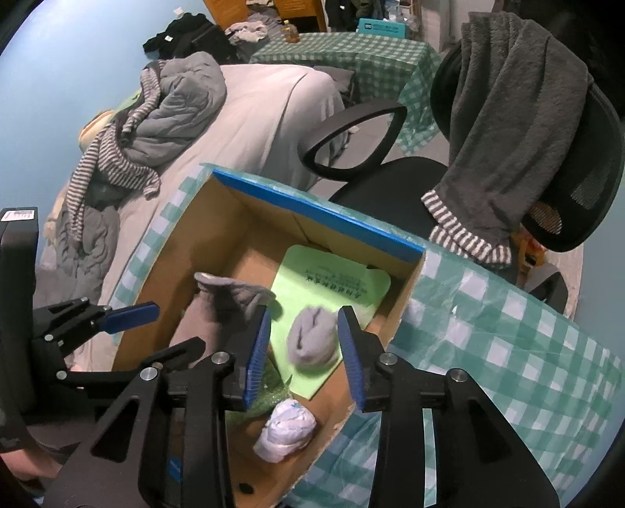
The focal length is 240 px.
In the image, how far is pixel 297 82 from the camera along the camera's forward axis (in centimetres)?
84.0

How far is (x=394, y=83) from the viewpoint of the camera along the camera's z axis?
101.6cm

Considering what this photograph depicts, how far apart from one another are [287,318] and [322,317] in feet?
0.190

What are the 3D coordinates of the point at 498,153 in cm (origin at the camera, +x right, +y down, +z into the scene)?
(39.6, -20.1, 33.5)

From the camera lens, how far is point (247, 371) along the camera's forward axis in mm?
81

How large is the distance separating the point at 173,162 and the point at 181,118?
193 mm

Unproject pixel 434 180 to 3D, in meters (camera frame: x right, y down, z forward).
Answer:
(0.332, -0.182, 0.523)

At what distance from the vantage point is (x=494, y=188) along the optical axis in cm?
38.5

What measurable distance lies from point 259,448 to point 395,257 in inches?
9.75

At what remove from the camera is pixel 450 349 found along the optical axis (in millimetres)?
218

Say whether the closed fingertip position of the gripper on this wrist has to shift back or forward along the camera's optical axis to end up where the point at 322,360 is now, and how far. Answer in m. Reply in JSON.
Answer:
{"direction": "forward", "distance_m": 0.096}

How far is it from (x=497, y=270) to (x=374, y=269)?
38.2 centimetres

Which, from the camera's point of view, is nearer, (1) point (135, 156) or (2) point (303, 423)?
(2) point (303, 423)

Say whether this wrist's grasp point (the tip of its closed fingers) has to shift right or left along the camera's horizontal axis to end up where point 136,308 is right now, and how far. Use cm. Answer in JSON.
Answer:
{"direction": "left", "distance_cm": 13.5}

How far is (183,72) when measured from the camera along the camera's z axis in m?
0.813

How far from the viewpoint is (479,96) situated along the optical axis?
0.979 feet

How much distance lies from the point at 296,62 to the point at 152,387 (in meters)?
1.667

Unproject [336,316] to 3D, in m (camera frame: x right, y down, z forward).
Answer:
(0.035, 0.065, 0.241)

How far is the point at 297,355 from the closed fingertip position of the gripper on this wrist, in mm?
108

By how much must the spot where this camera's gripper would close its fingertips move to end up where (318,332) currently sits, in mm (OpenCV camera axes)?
(15, 40, 97)

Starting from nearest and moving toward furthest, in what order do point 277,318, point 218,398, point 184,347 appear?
point 218,398 → point 184,347 → point 277,318

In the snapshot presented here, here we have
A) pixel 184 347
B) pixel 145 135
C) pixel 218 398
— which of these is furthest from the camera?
pixel 145 135

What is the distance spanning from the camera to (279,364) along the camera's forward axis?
258 mm

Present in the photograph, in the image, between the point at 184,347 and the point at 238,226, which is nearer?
the point at 184,347

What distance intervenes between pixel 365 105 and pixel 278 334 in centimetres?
50.2

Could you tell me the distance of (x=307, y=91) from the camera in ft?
2.757

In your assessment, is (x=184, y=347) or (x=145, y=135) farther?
(x=145, y=135)
